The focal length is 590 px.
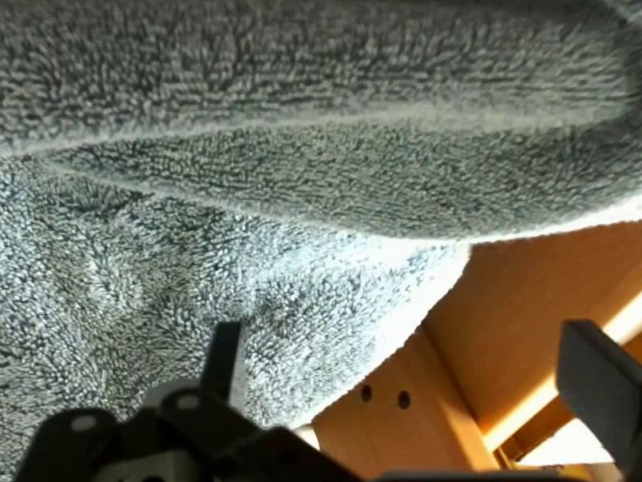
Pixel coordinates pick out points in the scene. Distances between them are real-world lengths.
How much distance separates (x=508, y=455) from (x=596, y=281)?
118mm

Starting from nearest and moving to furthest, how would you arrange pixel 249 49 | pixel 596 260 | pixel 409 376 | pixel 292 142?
pixel 249 49 → pixel 292 142 → pixel 596 260 → pixel 409 376

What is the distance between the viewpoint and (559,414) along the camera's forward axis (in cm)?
35.1

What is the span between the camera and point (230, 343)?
0.458 feet

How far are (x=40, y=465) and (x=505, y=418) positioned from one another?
311 mm

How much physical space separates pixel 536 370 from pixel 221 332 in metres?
0.253

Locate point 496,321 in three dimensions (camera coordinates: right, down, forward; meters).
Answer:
(0.109, 0.051, 0.370)

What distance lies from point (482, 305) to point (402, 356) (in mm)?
63

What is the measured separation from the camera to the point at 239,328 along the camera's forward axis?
0.487 feet

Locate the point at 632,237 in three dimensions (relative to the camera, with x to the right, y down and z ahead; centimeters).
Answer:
(16.2, -0.2, 31.4)

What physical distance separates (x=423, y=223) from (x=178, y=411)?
70mm

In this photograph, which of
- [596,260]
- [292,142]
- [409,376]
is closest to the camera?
[292,142]

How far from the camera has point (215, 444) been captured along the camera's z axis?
0.321ft

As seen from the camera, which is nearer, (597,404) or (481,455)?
(597,404)

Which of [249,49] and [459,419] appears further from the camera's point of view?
[459,419]

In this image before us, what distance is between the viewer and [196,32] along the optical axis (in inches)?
3.81

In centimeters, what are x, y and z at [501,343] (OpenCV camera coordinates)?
(11.0, 6.3, 36.4)

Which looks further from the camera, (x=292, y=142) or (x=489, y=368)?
(x=489, y=368)

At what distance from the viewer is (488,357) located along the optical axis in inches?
14.54

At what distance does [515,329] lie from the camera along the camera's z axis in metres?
0.358

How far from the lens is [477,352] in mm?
376

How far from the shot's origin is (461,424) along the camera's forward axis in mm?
353
